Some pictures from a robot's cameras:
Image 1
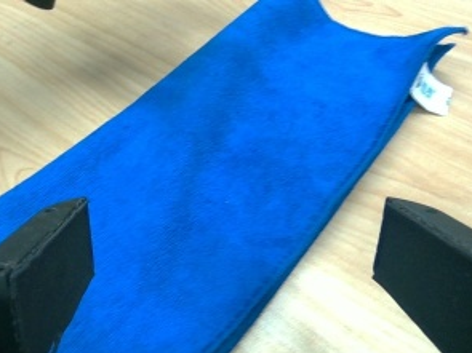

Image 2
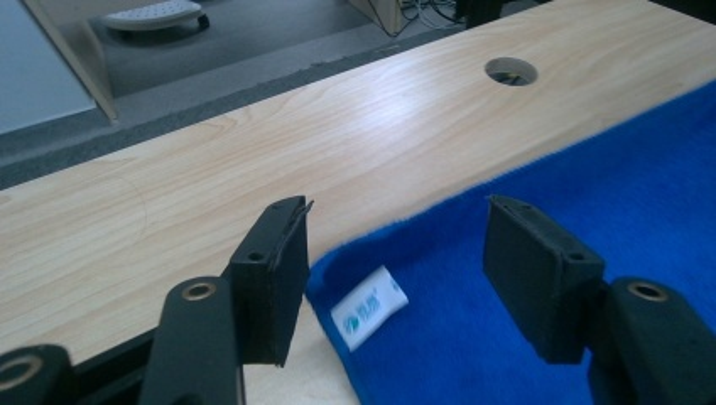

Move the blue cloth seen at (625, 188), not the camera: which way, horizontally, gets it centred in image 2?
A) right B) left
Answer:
B
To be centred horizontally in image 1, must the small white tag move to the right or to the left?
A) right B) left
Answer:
B
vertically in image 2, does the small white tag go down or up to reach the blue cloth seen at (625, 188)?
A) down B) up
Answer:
B
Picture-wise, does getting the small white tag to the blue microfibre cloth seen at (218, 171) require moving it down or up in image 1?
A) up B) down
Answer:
B
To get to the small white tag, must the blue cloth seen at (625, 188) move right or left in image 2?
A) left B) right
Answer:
A
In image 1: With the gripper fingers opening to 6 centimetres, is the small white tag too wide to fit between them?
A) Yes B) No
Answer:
B
